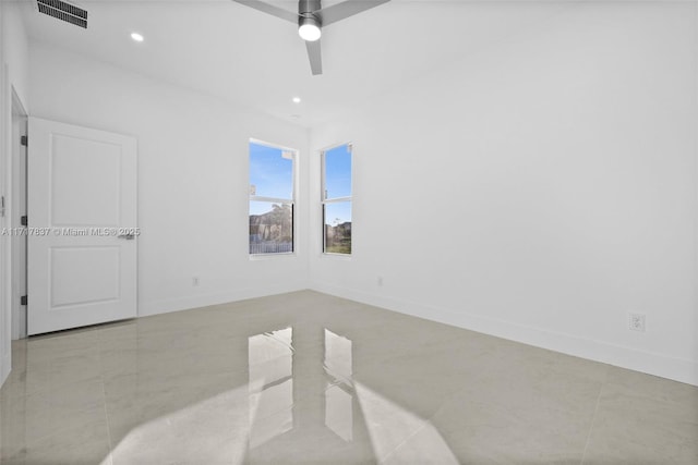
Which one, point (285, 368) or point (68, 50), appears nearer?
point (285, 368)

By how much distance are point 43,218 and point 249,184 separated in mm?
2218

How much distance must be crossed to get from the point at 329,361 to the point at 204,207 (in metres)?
2.79

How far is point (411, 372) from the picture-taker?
6.91 ft

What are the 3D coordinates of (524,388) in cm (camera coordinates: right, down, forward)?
(110, 98, 191)

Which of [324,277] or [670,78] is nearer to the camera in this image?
[670,78]

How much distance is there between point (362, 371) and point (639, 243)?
7.13 feet

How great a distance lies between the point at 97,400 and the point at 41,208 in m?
2.20

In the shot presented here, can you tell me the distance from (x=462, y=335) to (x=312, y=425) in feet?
6.13

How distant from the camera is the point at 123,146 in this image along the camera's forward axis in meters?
3.34

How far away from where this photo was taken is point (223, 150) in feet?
13.7

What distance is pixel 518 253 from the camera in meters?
2.77

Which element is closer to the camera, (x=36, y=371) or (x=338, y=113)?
(x=36, y=371)

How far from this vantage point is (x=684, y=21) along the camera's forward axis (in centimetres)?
202

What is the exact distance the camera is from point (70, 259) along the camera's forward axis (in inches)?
119

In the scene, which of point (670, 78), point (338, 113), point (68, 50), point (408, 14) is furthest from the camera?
point (338, 113)

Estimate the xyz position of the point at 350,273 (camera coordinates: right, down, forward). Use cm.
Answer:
(2, 60, 443)

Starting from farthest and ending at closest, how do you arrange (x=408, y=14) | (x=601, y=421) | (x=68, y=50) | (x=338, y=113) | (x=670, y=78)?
(x=338, y=113) > (x=68, y=50) > (x=408, y=14) > (x=670, y=78) > (x=601, y=421)

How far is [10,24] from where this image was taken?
2203 mm

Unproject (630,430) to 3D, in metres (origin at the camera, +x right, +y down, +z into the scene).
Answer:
(1.39, 0.98, 1.51)

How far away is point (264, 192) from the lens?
15.6ft

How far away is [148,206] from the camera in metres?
3.57

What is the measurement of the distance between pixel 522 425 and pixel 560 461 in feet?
0.79
